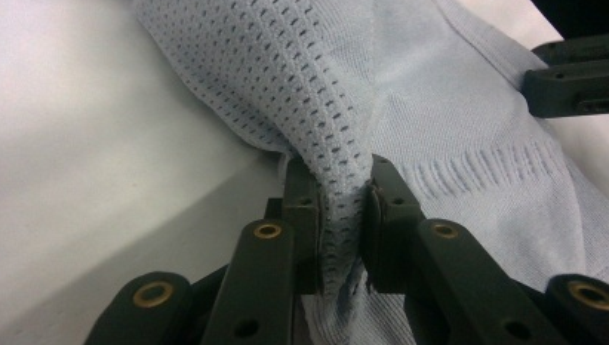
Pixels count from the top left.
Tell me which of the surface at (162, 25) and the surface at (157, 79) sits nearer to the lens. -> The surface at (162, 25)
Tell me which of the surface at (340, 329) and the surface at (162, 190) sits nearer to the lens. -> The surface at (340, 329)
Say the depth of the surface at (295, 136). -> 3.5 inches
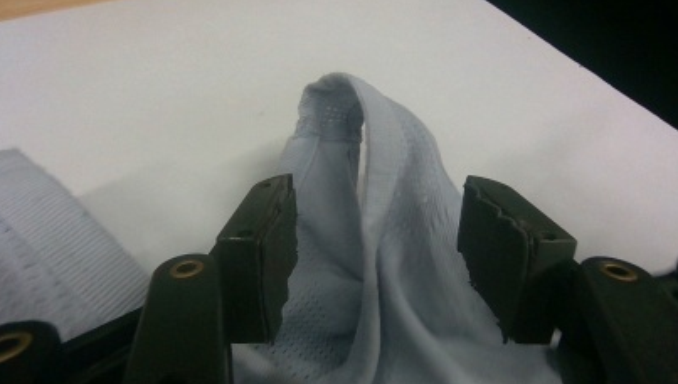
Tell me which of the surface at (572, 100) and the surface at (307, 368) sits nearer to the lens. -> The surface at (307, 368)
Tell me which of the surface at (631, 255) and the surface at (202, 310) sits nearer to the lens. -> The surface at (202, 310)
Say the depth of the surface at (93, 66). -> 9.1 inches
